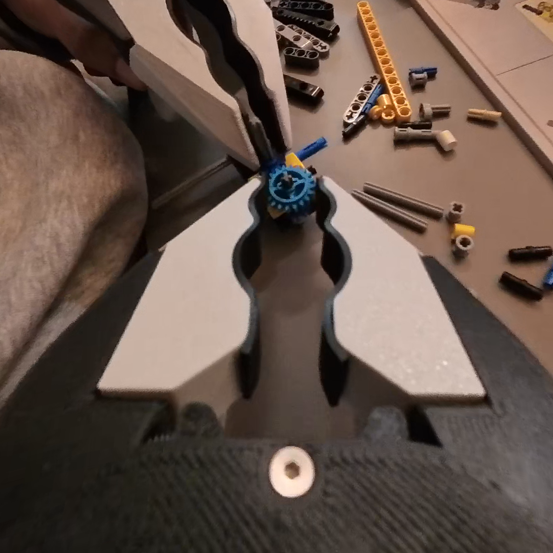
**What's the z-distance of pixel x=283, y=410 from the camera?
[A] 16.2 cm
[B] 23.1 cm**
[A]

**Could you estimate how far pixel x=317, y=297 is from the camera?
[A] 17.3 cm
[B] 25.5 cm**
[A]

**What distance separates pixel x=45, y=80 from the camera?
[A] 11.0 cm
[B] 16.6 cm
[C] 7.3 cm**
[B]

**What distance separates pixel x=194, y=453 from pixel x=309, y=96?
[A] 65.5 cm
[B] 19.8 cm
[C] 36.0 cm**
[B]

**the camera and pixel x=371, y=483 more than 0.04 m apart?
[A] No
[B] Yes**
[B]

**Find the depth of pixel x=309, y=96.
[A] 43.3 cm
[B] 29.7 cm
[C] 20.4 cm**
[C]

